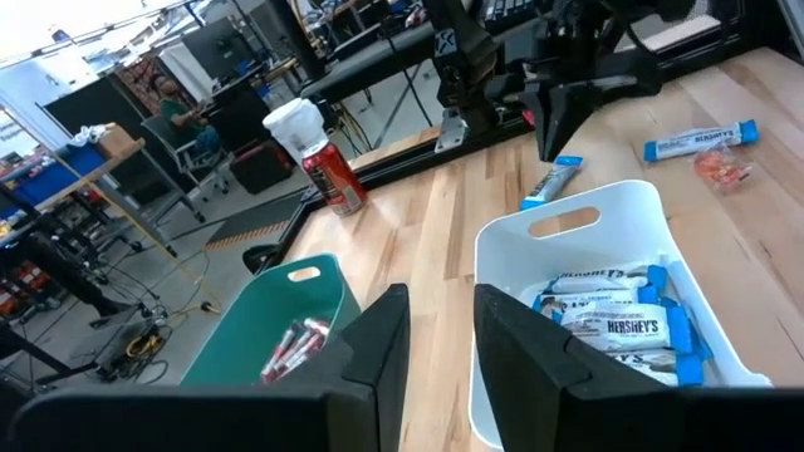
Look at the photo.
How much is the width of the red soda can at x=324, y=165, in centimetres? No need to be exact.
Something like 6 cm.

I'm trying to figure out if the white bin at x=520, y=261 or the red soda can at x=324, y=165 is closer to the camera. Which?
The white bin, by the look of it.

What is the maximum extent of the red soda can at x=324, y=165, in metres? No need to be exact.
Around 0.12 m long.

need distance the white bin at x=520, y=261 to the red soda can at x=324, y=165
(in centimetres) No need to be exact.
39 cm or so.

